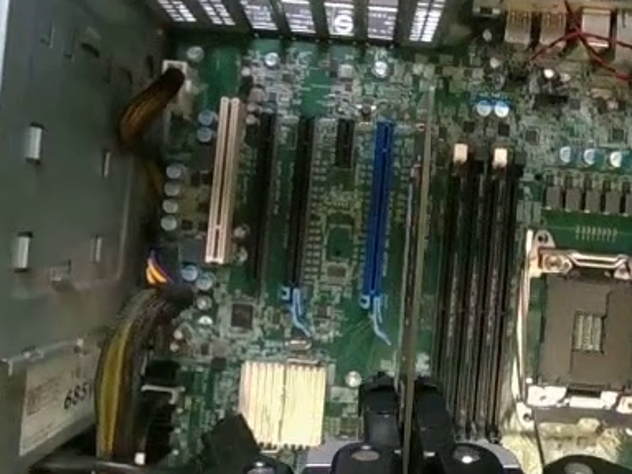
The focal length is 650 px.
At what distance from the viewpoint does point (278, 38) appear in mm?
350

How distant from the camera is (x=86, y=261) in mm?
285

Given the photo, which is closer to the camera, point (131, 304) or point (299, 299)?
point (131, 304)

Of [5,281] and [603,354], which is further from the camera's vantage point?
[603,354]

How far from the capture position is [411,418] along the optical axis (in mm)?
141

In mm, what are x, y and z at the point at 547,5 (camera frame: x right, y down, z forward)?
(115, -115, 313)

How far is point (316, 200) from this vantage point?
34.7cm

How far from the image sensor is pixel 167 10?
32.2 centimetres

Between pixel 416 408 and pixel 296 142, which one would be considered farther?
pixel 296 142

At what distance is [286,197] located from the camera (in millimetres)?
347

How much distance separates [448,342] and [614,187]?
0.121 meters

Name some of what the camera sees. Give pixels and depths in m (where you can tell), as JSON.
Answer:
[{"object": "open processor socket", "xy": [586, 329], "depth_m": 0.334}, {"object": "ram", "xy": [413, 246]}]

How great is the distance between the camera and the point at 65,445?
28.4cm

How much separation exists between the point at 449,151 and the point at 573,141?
0.066 m

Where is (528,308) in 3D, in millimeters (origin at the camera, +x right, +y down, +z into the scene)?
(112, 37, 337)

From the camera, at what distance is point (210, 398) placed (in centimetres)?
35.0

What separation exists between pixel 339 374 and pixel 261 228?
8.7 cm

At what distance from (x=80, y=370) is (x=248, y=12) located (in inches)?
7.29
